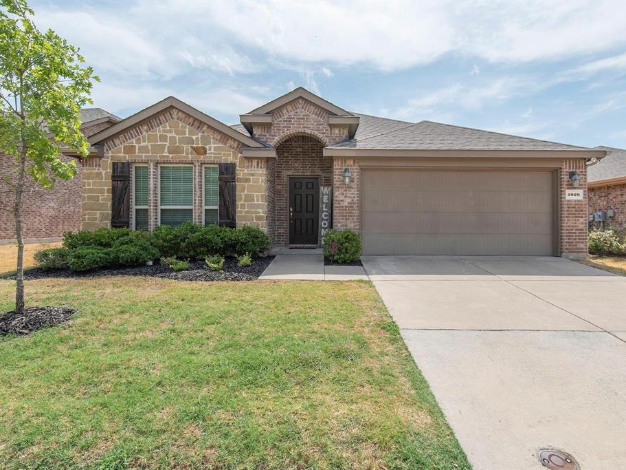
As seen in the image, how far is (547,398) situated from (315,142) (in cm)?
961

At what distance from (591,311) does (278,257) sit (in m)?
6.67

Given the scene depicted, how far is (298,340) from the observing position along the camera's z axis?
3426 millimetres

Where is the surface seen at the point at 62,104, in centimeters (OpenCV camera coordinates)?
(-302, -156, 399)

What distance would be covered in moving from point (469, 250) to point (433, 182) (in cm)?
214

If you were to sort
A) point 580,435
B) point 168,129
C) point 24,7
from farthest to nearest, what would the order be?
point 168,129
point 24,7
point 580,435

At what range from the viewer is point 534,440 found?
6.82ft

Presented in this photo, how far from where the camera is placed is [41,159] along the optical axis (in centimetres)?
410

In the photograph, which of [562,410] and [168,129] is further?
[168,129]

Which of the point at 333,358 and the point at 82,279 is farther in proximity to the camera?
the point at 82,279

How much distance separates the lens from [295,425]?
7.10 ft

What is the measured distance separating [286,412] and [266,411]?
0.44 feet

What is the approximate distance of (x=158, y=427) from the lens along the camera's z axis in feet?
7.07

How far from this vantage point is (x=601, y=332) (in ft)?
12.4

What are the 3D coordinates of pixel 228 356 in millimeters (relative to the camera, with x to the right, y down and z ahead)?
(-798, 1144, 3122)

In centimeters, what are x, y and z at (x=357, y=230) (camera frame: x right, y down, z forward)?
(123, -12, 895)

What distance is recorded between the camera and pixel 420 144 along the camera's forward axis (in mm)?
8933

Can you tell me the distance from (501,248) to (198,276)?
7967mm

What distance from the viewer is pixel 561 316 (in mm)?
4332

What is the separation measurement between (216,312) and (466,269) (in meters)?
5.65

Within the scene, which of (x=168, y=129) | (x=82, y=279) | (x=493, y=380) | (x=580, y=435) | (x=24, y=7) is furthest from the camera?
(x=168, y=129)

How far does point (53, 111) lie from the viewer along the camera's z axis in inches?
156

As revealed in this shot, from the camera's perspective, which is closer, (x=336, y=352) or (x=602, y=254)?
(x=336, y=352)
